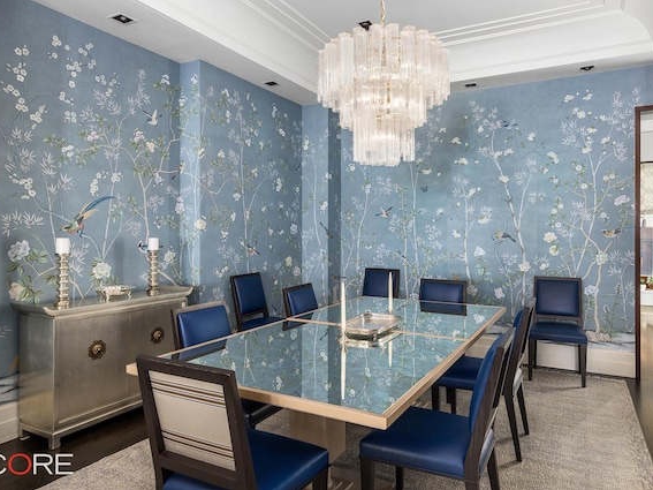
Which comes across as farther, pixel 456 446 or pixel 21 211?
pixel 21 211

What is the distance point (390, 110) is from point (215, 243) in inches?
84.0

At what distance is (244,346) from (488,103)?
3854 millimetres

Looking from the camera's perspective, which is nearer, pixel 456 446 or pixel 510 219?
pixel 456 446

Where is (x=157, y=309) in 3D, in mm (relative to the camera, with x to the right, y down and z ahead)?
(-1248, 476, 3440)

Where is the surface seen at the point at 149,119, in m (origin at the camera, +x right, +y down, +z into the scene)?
(-1.46, -1.03, 3.84)

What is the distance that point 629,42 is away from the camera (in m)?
3.93

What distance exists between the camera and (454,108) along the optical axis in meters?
4.97

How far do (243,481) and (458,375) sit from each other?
5.65 ft

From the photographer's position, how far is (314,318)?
10.0 ft

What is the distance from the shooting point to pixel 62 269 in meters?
2.97

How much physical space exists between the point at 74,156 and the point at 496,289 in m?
3.99

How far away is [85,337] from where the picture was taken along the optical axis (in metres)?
2.96

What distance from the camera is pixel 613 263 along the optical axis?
4.32 meters

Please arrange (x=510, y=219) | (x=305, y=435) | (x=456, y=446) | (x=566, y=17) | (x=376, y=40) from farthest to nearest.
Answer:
(x=510, y=219) → (x=566, y=17) → (x=376, y=40) → (x=305, y=435) → (x=456, y=446)

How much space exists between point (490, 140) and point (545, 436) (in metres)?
2.99

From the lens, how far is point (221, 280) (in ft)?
14.2

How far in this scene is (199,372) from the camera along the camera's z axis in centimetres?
142

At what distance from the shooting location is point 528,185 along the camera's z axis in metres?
4.64

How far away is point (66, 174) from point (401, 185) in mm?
3338

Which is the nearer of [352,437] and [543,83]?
[352,437]

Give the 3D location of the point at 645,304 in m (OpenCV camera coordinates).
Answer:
(5.80, 1.09, 8.28)

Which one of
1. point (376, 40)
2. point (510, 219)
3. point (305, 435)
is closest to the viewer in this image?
point (305, 435)
